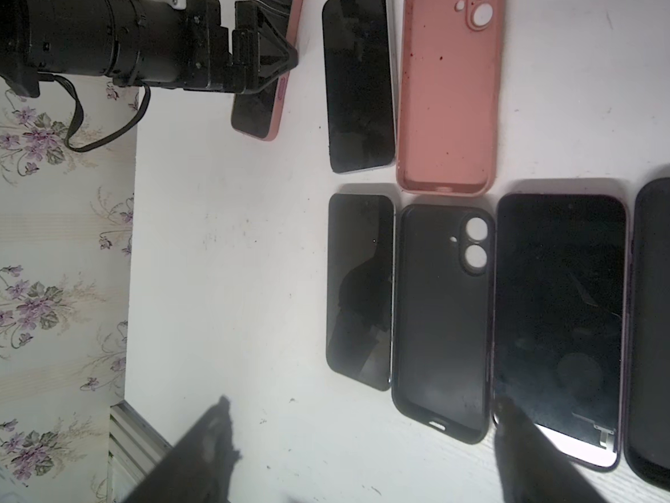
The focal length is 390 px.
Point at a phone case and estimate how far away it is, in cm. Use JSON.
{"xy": [449, 49], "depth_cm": 28.4}
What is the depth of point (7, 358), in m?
0.556
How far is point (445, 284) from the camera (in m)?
0.278
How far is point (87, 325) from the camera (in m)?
0.631
